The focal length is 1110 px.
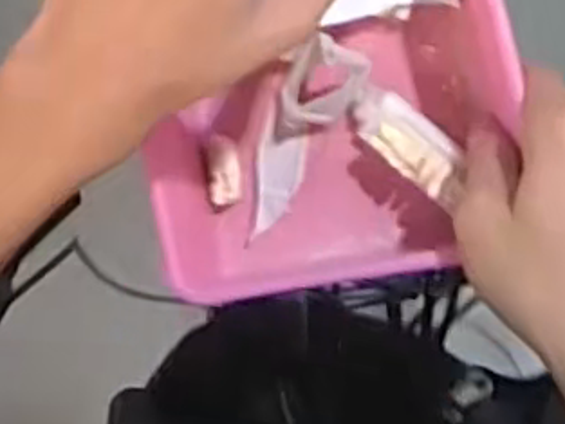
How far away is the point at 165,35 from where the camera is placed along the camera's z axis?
0.38m

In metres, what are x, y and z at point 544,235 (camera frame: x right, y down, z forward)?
(0.096, 0.008, 0.413)

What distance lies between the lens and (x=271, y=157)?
1.725 ft

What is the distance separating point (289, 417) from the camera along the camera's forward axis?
590 millimetres

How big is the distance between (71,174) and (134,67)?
0.160 feet

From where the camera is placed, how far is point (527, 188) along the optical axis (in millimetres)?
420

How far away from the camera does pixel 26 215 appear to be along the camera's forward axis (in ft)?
1.34

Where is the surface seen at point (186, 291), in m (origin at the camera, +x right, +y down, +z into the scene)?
(-0.040, 0.033, 0.470)

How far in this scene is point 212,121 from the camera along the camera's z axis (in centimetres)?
53.1

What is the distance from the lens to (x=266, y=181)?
0.53 m

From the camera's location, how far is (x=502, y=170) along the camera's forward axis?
1.467 ft

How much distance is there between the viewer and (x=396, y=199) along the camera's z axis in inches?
20.46

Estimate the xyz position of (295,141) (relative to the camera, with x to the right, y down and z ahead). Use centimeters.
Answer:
(0.6, -3.3, 52.5)
